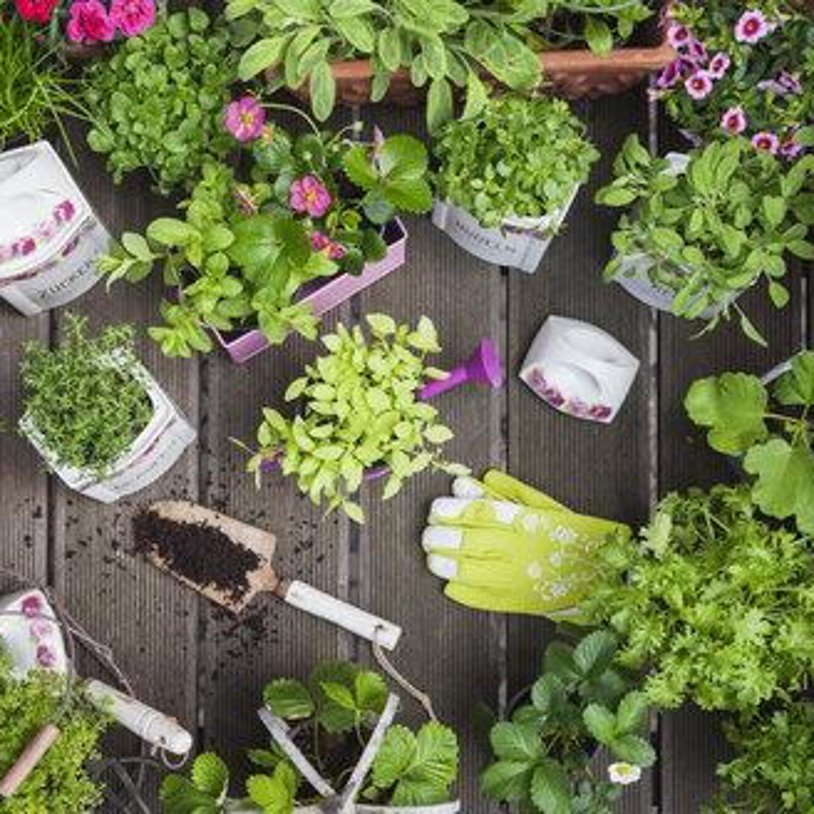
Any idea how far the potted flowering plant @ (276, 234) is from the gardening tool @ (269, 576)?

0.39 m

So how far away from us is the small plant pot @ (321, 296) in this picture?

1.24 m

How far away does the white ceramic storage pot @ (137, 455) sit from the point where this was shot?

1.20 m

What distance is the pile of potting soil from the camera at?

1.27 m

What depth would a depth sensor at the camera report for the spot at (743, 53)?

1.17 m

the potted flowering plant @ (276, 234) vs the gardening tool @ (269, 576), which is further away

The gardening tool

Could you work out the distance between the pile of potting soil @ (197, 552) and the pair of gardening gloves @ (512, 547)?

0.34 m

What's the distance from my viewpoint to the pair of gardening gloves?

1.28 m

